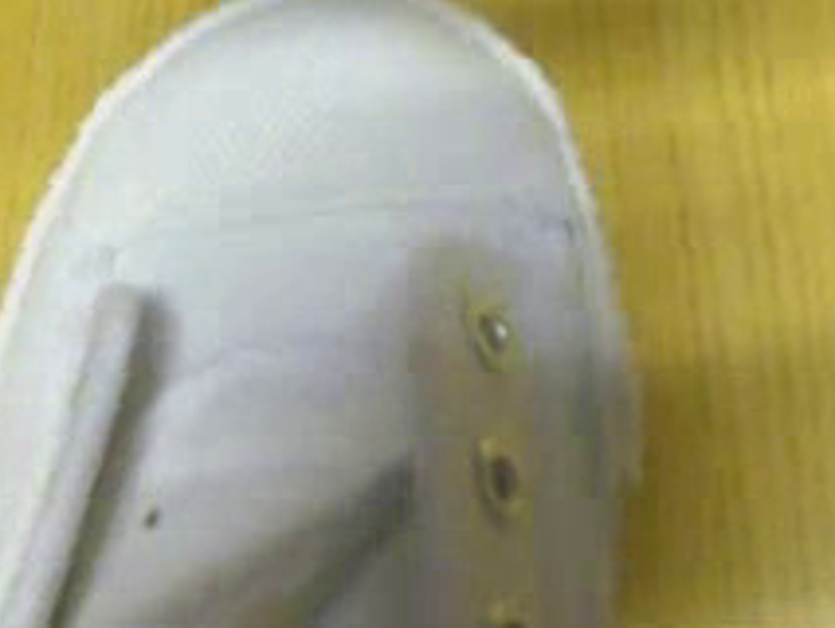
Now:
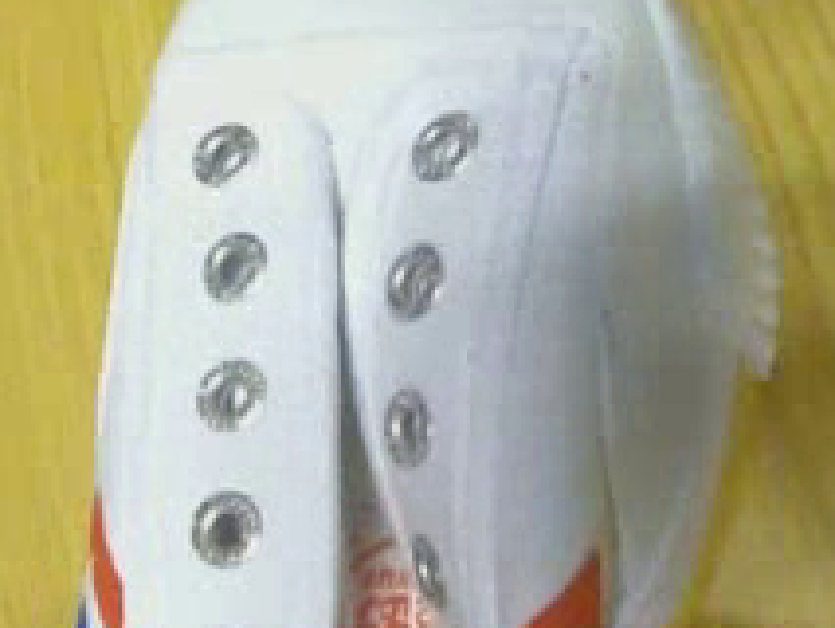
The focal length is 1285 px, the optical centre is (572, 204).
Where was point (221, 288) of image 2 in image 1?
out of view
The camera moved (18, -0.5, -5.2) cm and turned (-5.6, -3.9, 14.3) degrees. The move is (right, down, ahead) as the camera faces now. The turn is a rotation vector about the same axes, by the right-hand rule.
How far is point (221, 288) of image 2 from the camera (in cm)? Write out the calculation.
Same point in image 1: out of view, so can't triangulate
Depth by eye ~ 15.7 cm
